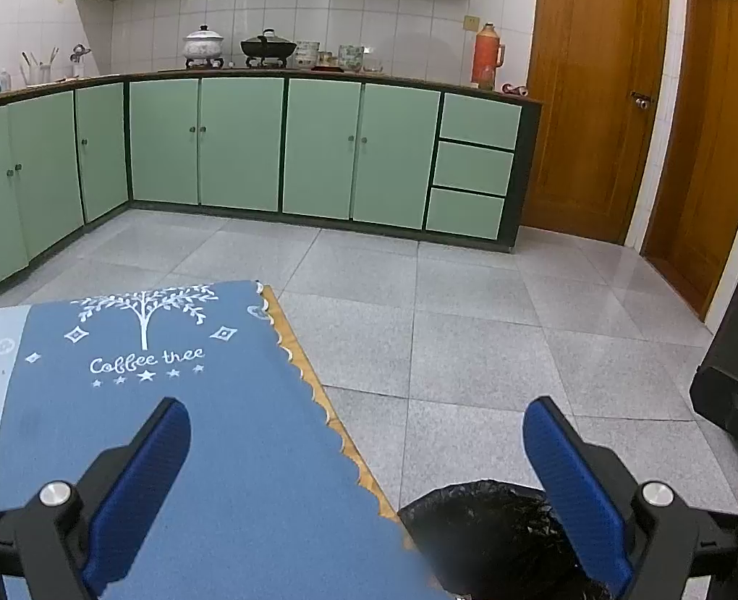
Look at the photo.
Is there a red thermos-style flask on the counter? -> Yes, a red flask with a handle stands near the right end of the counter.
Let me know the depth of the blue mat located at (258, 487). In m, please. Round it. Answer in a sentence. -> Along the camera's viewing axis, the blue mat located at (258, 487) is 0.3 m out.
Could you work out the distance between the spot at (53, 282) and the blue mat located at (258, 487)? In m, please. Round it. Answer in a sentence. -> The segment joining the spot at (53, 282) and the blue mat located at (258, 487) has a length of 1.7 m.
What's the as-the-crow-flies distance from the spot at (30, 569) to the spot at (530, 88)? In m, please. Round it. Answer in a sentence. -> The estimated distance from the spot at (530, 88) to the spot at (30, 569) is 2.8 m.
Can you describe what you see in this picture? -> I see a kitchen with green cabinets, pots on the counter, wooden doors and a grey tiled floor, with a blue cloth-covered table and a black plastic bag in the foreground.
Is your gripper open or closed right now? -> My gripper is open, with its two blue-padded fingers spread wide apart.
